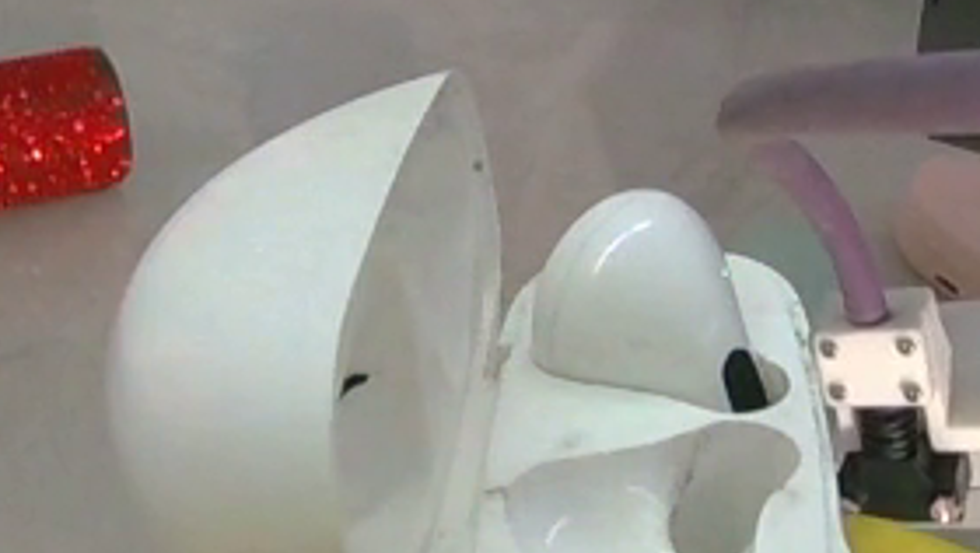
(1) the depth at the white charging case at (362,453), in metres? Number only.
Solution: 0.062
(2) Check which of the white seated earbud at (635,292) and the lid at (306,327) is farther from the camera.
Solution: white seated earbud
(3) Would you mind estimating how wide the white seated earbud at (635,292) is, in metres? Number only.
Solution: 0.012
